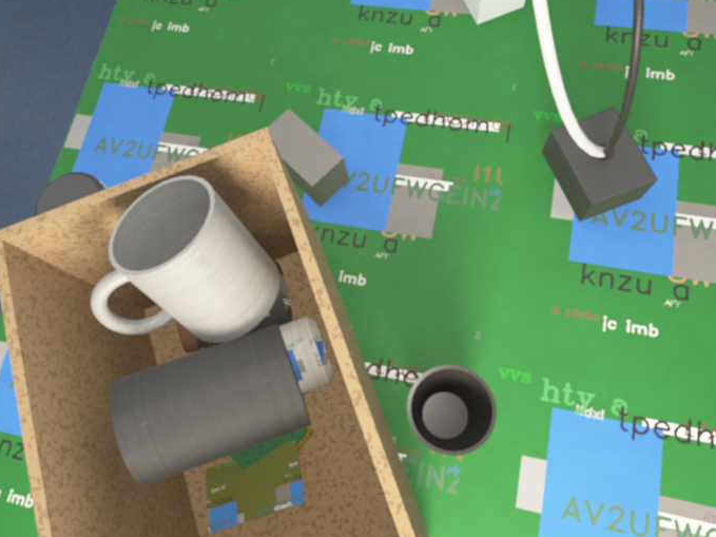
Between the point at (363,531) and the mug @ (200,276), the distance is 0.294 metres.
The camera's distance to the point at (363,531) comes out to 0.513 metres.
From the lens, the mug @ (200,276) is about 0.349 metres away.
Of the point at (115,211) and the point at (170,517), the shallower in depth is the point at (115,211).
The depth of the cup @ (451,409) is 0.534 metres.
The point at (6,505) has a depth from the camera of 0.549 metres.
Between the point at (372,133) and the point at (441,530), the one that lies farther from the camera is the point at (372,133).
